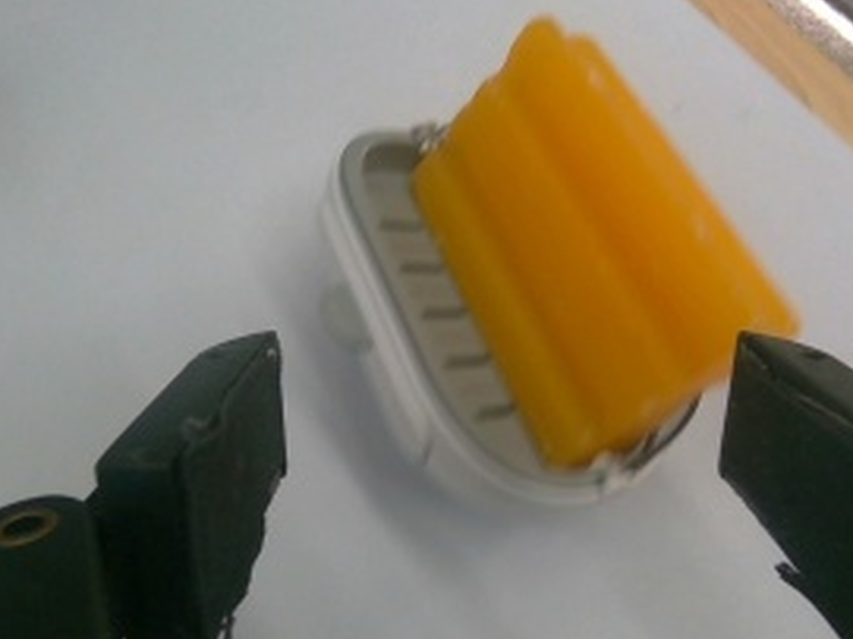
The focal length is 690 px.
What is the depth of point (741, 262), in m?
0.162
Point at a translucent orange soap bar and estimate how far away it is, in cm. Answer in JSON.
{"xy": [615, 284], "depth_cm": 17.3}
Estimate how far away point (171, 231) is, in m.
0.253
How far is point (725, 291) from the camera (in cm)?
16.0
